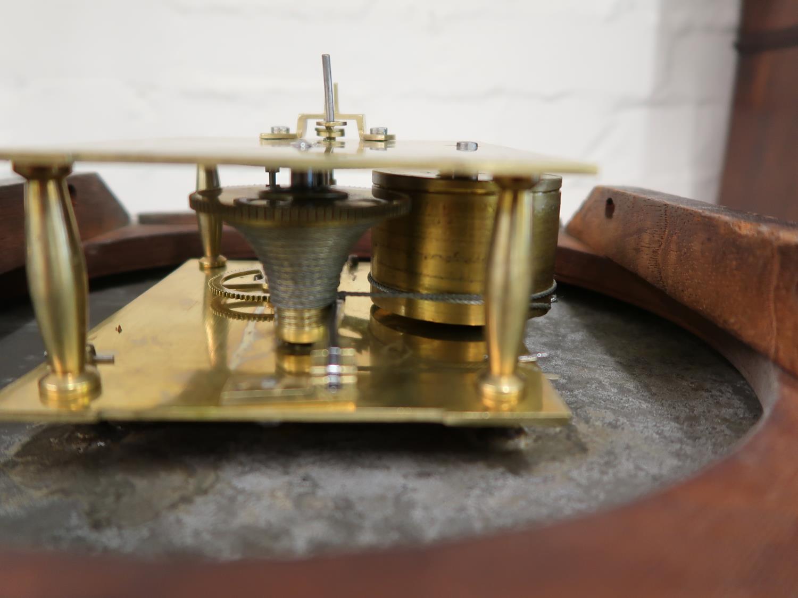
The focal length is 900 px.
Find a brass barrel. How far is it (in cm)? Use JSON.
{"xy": [452, 242], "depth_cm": 24.8}
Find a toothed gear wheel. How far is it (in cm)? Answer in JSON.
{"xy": [296, 205], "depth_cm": 22.6}
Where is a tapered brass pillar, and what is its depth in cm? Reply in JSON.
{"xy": [57, 284], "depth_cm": 20.6}
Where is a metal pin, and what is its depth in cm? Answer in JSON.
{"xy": [328, 89], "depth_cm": 27.3}
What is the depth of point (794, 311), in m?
0.223
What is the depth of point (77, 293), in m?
0.210
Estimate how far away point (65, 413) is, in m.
0.205
